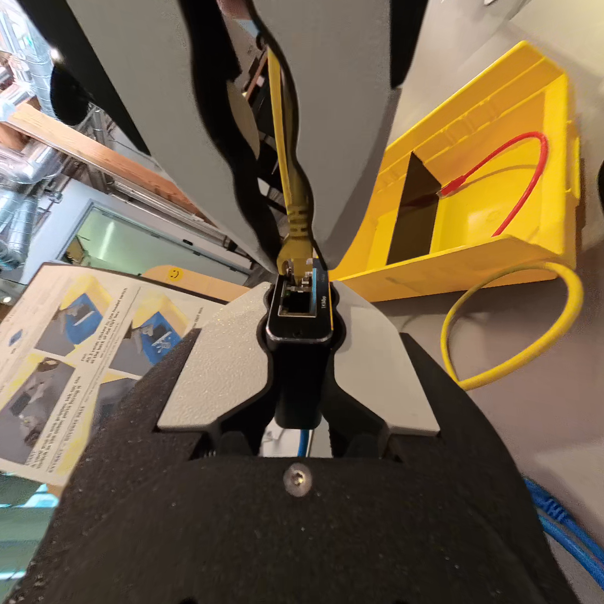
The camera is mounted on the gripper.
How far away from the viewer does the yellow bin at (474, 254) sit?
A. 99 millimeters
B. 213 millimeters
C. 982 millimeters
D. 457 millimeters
B
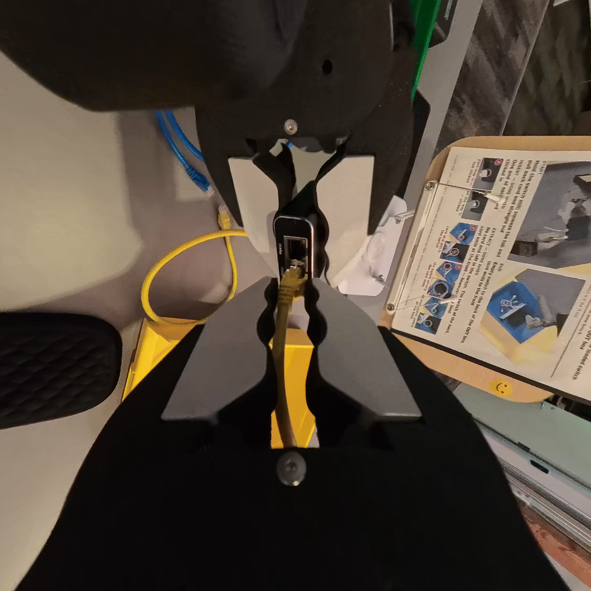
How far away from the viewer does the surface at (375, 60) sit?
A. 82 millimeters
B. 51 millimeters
A
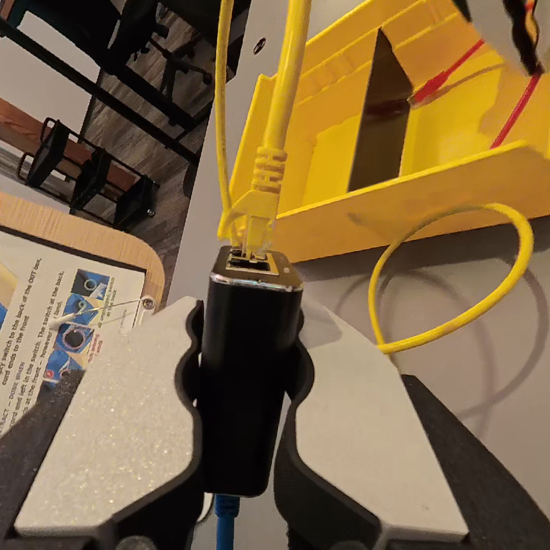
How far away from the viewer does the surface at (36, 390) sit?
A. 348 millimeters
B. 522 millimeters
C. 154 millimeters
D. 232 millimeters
A
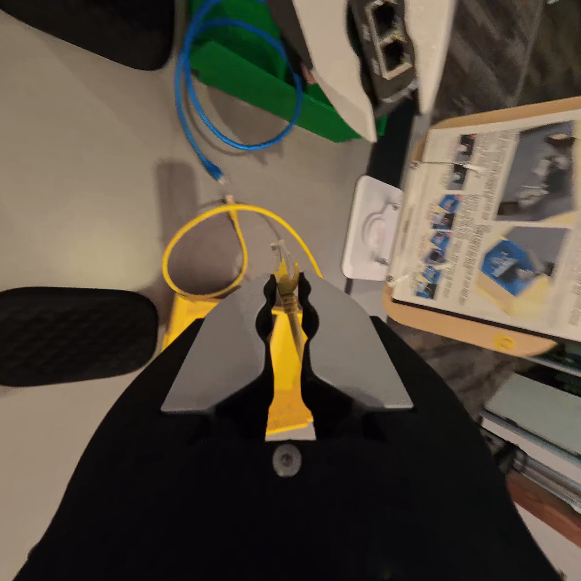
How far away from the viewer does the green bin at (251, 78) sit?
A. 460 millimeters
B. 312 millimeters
B
